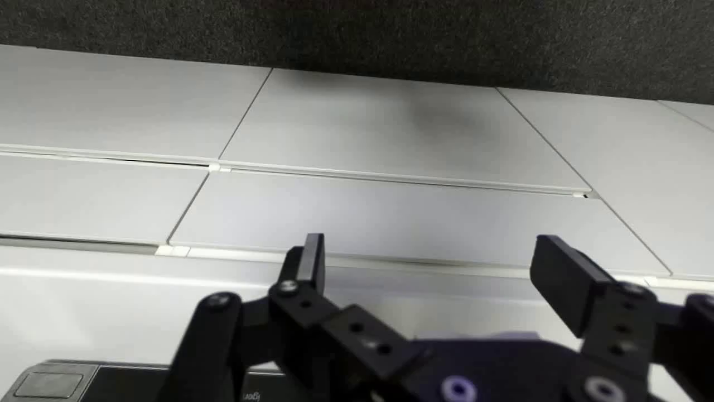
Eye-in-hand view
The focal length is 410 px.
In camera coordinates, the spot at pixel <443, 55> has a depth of 1.01 meters.
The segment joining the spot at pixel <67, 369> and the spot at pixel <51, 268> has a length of 0.13 meters.
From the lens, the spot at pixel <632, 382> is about 0.08 meters away.
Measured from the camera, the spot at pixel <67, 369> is 0.46 meters away.
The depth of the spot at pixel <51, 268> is 0.41 meters.
